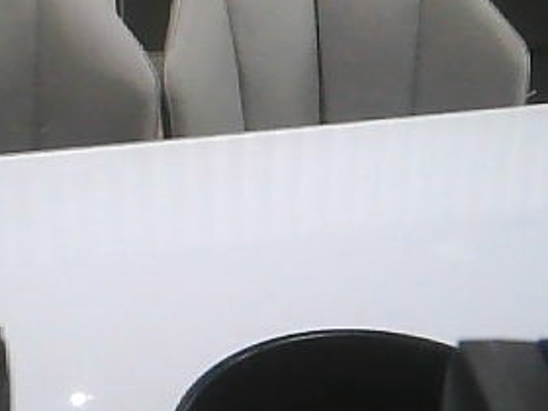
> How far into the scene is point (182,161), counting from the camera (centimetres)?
87.9 centimetres
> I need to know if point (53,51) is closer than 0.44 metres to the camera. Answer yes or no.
No
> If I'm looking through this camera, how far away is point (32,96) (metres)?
1.110 metres
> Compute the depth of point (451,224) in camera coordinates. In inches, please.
30.8 inches
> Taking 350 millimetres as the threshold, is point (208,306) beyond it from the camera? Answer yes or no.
Yes
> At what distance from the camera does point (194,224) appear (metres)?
0.765 metres
